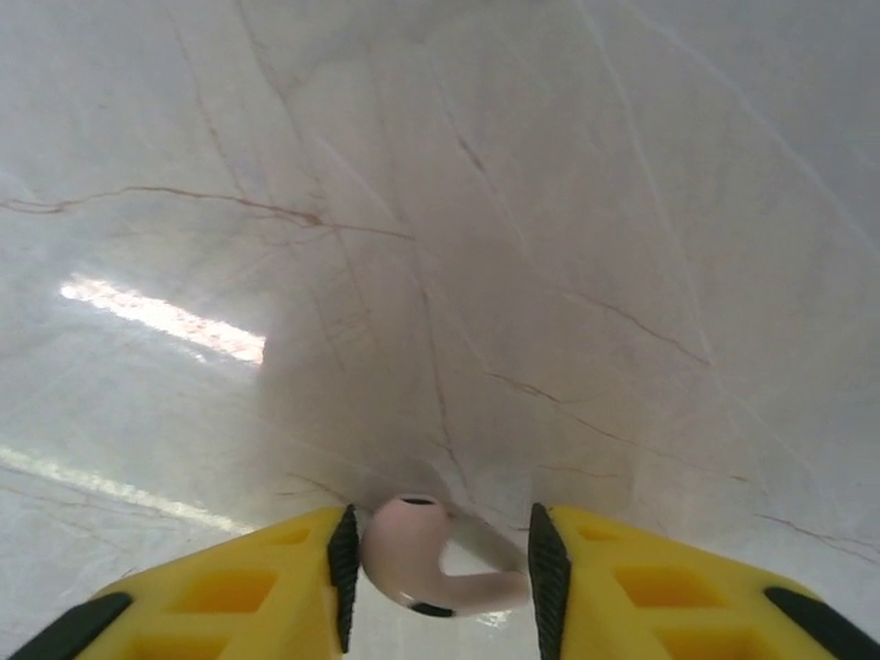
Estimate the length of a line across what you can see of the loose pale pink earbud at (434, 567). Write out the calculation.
Physical size ≈ 2.5 cm
Endpoints: (373, 515), (487, 613)
Size in pixels = √((487 − 373)² + (613 − 515)²) = 150 px
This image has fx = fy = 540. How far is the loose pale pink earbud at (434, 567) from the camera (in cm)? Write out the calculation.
Depth = focal length × physical size / size in pixels = 540 × 2.5 / 150 = 9.0 cm
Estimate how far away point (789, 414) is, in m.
0.085
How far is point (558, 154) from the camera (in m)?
0.071
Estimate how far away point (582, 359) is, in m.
0.082
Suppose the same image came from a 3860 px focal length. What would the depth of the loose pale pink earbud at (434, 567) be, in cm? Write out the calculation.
Depth = focal length × physical size / size in pixels = 3860 × 2.5 / 150 = 64.3 cm
